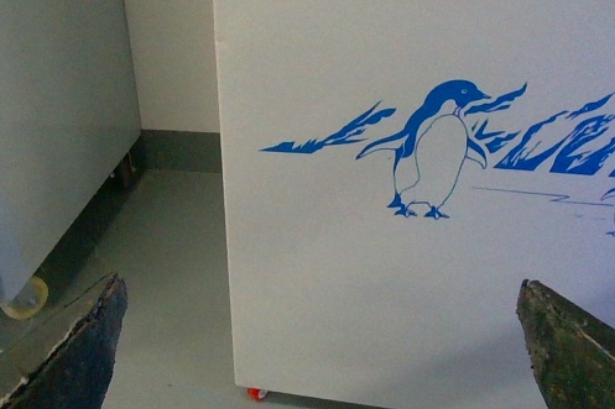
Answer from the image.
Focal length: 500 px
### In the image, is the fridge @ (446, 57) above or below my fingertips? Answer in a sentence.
The fridge @ (446, 57) appears above the fingertips in the image.

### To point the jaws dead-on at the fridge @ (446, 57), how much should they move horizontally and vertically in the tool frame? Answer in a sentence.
Aligning the claw with the fridge @ (446, 57) in the gripper's frame takes 11.3 centimeters to the right and 2.4 centimeters down.

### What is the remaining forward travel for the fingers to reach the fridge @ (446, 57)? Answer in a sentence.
The remaining forward travel before the fingers are even with the fridge @ (446, 57) is 27.7 centimeters.

